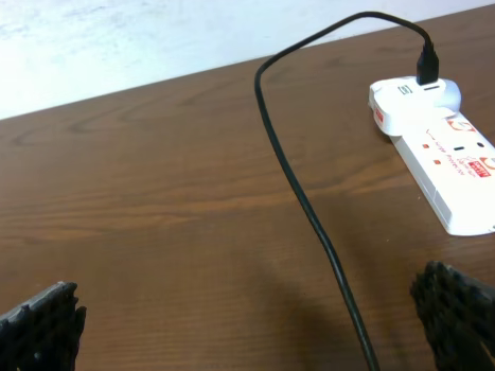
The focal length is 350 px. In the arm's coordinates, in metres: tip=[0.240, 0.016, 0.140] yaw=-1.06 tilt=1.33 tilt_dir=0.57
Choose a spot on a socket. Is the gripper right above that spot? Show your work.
Socket: pixel (455, 158)
Where the gripper would land: below the picture
Gap right in the picture ≈ 0.157 m
Gap up in the picture ≈ 0.177 m
Picture right, in the arm's axes = (cos(yaw), sin(yaw)) = (cos(-1.06), sin(-1.06)) = (0.489, -0.872)
Picture up, in the arm's axes = (-sin(yaw), cos(yaw)) = (0.872, 0.489)
Move = gap right · picture right + gap up · picture up = 0.157 · (0.489, -0.872) + 0.177 · (0.872, 0.489) = (0.231, -0.050) m
New position = tip + move = (0.240, 0.016) + (0.231, -0.050) = (0.471, -0.034) m
Length of the move = √(0.231² + (-0.050)²) = 0.236 m
Lined up (within 0.02 m)? 0.236 ≥ 0.02, so no
